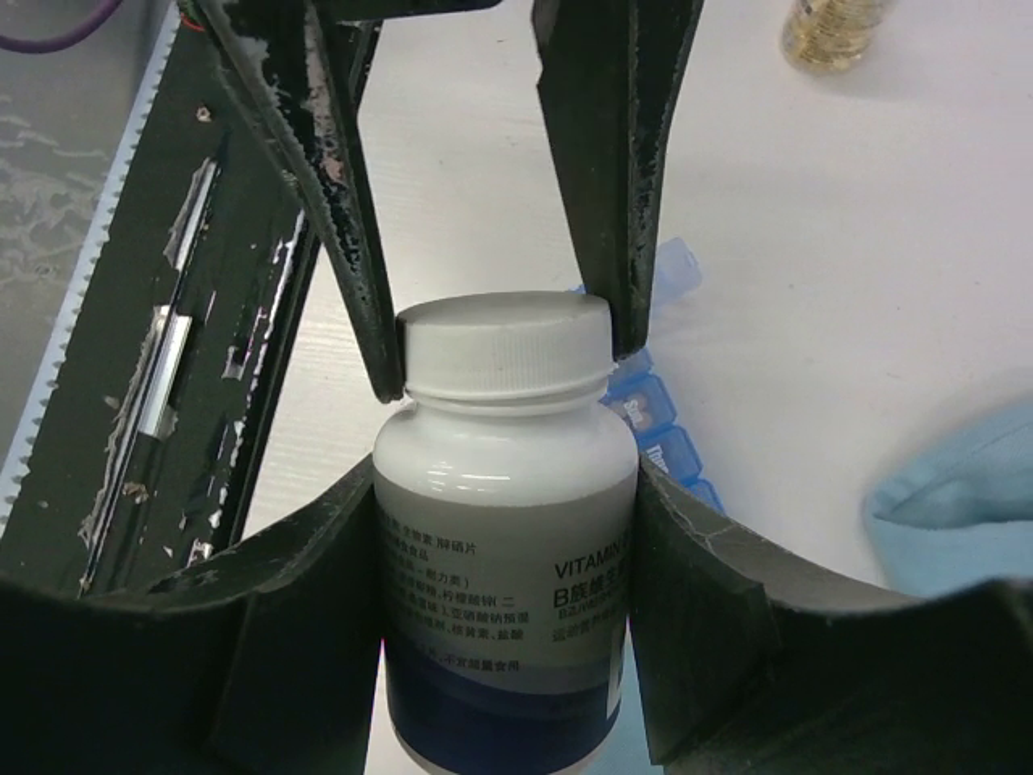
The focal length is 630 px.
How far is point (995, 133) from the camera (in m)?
0.361
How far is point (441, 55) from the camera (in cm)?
39.2
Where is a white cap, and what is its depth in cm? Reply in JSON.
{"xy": [536, 343], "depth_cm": 9.7}
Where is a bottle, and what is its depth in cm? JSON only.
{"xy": [504, 472], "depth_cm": 9.8}
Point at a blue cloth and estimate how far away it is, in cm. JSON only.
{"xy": [948, 520], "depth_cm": 30.0}
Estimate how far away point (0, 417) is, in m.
0.349
